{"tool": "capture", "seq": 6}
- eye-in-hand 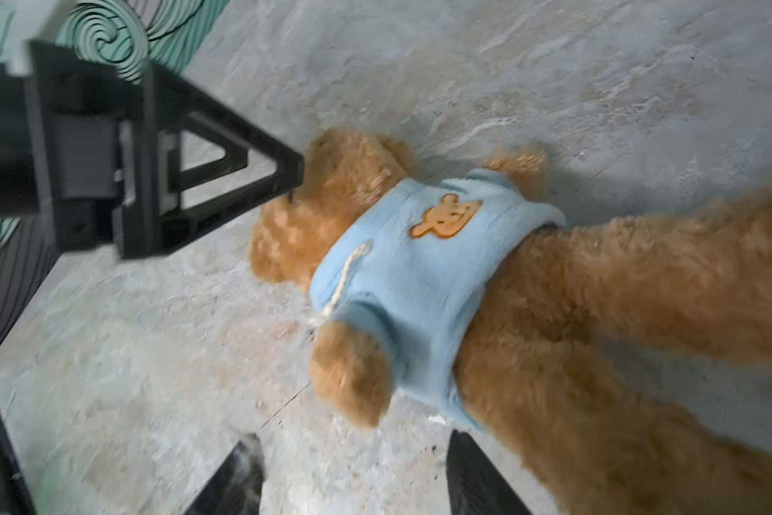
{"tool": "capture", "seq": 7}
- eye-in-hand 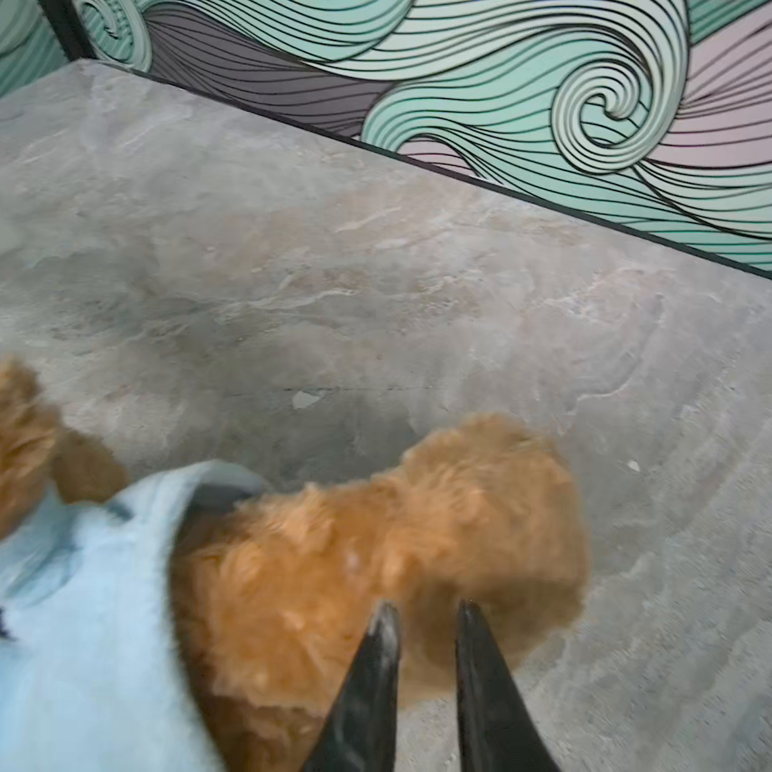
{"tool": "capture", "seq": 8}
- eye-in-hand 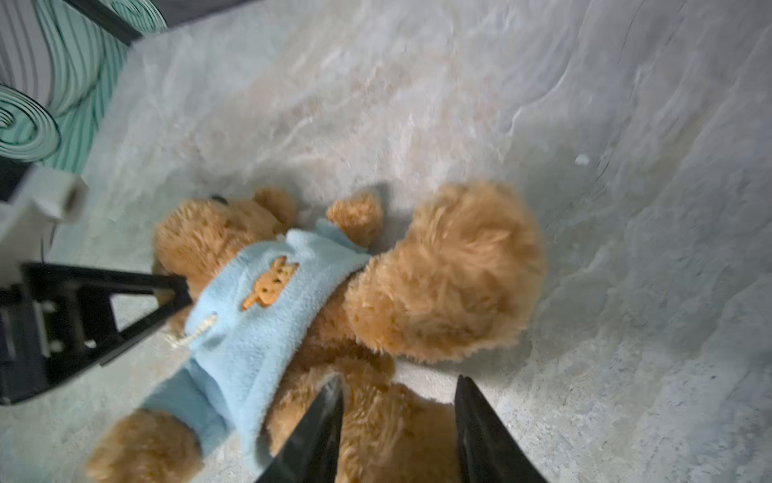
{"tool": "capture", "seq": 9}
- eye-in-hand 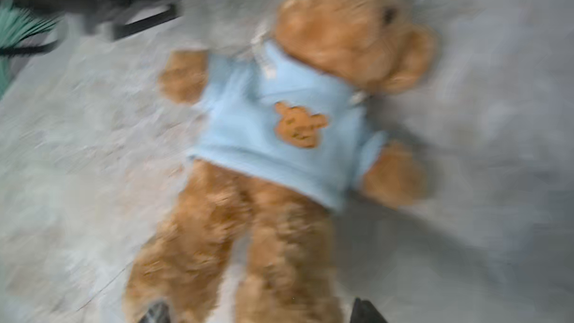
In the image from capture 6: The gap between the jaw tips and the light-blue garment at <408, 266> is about 9.7 centimetres.
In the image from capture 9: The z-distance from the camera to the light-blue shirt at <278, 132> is 22.6 centimetres.
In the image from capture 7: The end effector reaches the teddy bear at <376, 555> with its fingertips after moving 1.0 centimetres to the left, 0.5 centimetres up and 1.4 centimetres forward.
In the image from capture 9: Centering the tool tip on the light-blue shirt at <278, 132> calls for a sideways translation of 1.6 centimetres to the right.
